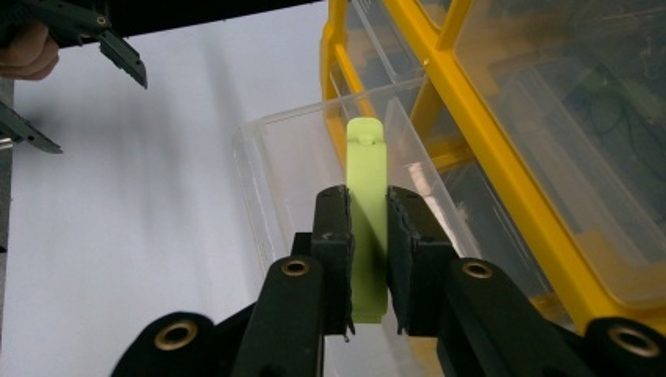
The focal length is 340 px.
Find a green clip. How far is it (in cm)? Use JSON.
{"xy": [366, 145], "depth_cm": 10.8}
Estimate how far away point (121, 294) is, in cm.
30.2
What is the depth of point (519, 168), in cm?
12.3
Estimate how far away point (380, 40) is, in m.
0.185
